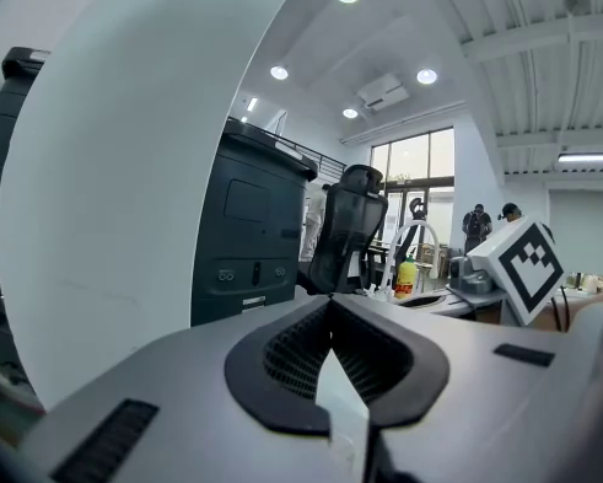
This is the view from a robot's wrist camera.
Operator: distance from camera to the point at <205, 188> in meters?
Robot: Depth: 0.34 meters.
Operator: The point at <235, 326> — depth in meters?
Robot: Somewhere near 0.08 meters.
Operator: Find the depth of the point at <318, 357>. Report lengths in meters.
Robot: That's 0.10 meters.
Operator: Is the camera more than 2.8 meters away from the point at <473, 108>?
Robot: No.
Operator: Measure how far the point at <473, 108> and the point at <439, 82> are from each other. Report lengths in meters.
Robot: I get 3.43 meters.
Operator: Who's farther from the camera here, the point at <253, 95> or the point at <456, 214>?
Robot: I'd go with the point at <253, 95>.
